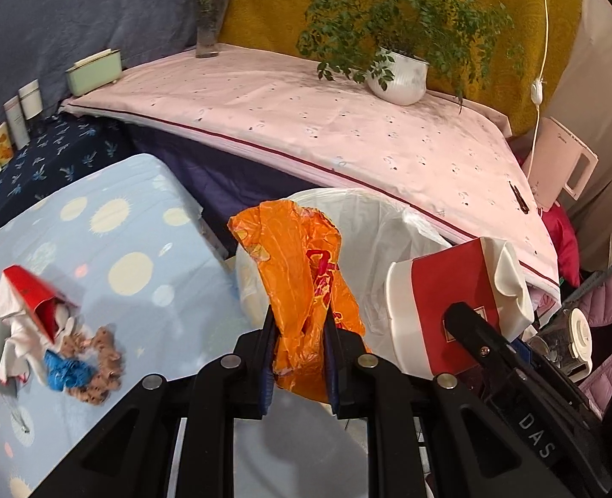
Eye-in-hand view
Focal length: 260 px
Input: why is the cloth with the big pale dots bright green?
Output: it isn't green, the cloth with the big pale dots is light blue.
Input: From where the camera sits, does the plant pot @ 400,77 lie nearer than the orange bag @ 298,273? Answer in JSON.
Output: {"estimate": false}
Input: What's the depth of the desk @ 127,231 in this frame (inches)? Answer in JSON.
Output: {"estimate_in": 10.1}
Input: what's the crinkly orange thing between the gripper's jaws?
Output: a plastic bag
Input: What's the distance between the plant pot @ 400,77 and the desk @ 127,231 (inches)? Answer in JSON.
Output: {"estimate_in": 25.0}
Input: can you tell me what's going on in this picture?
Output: a black gripper is holding a crumpled orange plastic bag in front of a bin with a white liner, with cloth-covered tables, a leafy potted plant and a few scattered items around it.
